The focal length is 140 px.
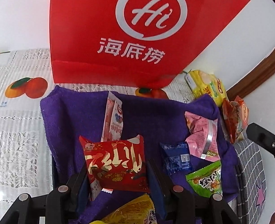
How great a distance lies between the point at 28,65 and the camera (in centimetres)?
19.6

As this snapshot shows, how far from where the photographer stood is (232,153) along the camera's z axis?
239mm

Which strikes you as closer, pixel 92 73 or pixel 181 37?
pixel 181 37

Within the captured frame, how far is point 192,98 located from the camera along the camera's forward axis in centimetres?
34.1

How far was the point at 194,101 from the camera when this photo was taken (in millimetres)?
304

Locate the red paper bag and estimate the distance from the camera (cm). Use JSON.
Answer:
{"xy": [122, 27], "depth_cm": 14.1}

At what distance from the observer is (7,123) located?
13.2cm

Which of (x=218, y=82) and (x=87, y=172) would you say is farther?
(x=218, y=82)

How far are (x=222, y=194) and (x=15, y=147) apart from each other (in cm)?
38.0

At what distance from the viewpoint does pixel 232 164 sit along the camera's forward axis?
0.760ft

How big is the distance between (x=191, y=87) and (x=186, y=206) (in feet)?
1.124

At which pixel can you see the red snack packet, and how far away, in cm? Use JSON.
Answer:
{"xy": [115, 164], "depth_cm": 9.1}

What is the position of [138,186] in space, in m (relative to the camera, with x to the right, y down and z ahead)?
(0.002, 0.060, 0.101)

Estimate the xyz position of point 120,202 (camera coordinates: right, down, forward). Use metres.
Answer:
(-0.018, 0.114, 0.148)

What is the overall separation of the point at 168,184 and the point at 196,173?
0.161 meters

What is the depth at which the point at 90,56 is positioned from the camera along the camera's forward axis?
173mm

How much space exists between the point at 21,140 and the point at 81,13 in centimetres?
17.5

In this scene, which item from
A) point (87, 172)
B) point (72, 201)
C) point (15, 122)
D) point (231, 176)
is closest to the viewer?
point (72, 201)

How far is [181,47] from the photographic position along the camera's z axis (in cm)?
18.4
